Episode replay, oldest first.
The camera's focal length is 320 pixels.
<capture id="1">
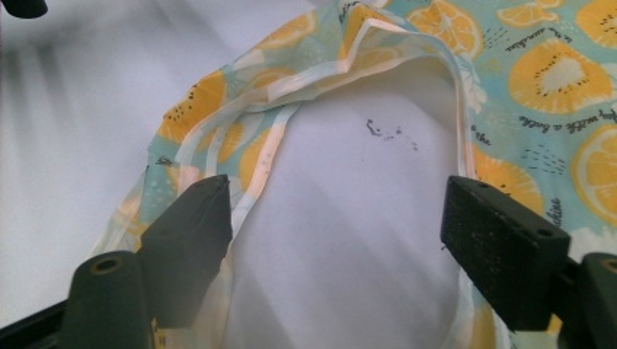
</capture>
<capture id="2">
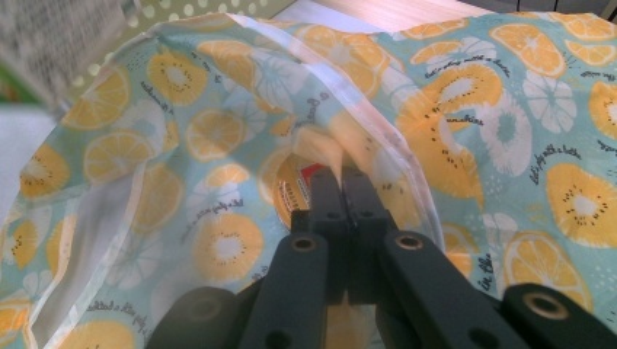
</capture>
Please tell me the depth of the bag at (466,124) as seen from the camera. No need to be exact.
17 cm, roughly.
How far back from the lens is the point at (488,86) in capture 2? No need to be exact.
The depth is 18 cm.
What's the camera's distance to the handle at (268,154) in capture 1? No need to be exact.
It's roughly 16 cm from the lens.
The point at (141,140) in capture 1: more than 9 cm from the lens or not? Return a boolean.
True
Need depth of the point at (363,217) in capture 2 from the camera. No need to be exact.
Approximately 8 cm.
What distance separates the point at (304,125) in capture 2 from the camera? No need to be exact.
14 cm, roughly.
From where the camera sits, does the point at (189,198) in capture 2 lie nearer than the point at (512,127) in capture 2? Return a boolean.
False
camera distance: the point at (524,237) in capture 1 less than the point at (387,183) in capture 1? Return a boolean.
True
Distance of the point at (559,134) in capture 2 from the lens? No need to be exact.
The depth is 18 cm.
